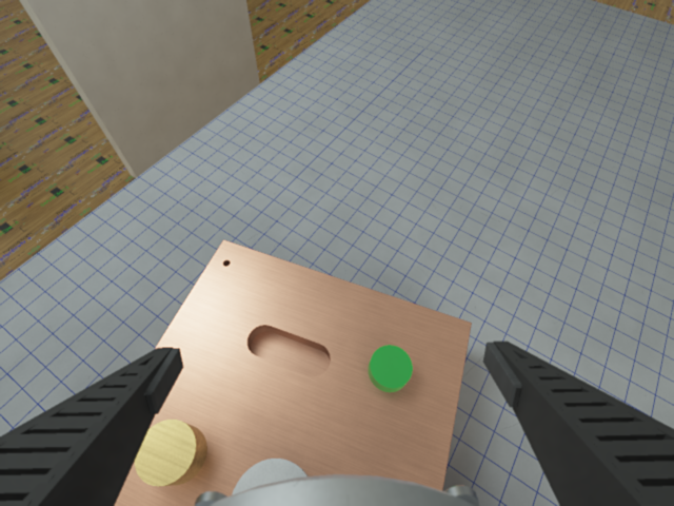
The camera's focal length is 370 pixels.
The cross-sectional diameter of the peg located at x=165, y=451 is 1 inch.
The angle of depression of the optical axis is 59 degrees.
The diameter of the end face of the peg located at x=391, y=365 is 1 inch.
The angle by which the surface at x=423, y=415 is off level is 0 degrees.
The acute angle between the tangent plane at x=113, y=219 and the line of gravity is 90 degrees.
